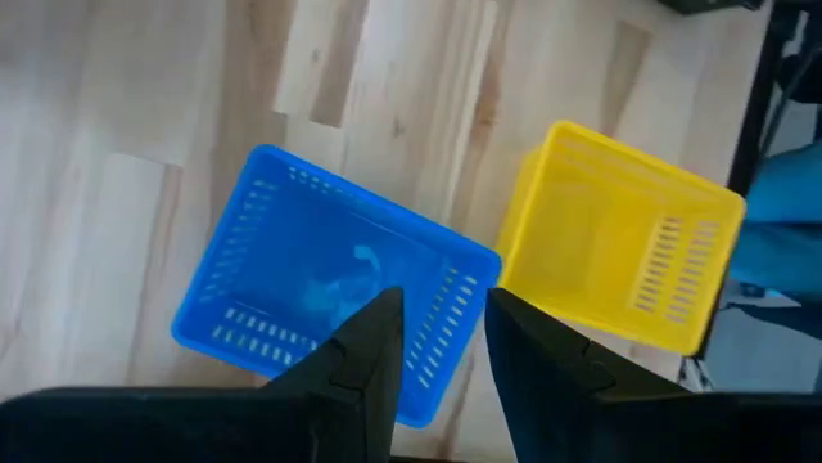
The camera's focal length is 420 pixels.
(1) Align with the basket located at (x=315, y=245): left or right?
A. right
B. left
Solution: B
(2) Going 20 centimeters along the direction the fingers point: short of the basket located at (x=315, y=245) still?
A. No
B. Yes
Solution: A
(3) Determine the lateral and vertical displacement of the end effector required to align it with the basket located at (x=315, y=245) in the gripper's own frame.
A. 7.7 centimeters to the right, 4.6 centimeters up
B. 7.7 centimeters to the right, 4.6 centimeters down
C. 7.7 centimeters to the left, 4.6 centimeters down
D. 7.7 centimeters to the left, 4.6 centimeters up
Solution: C
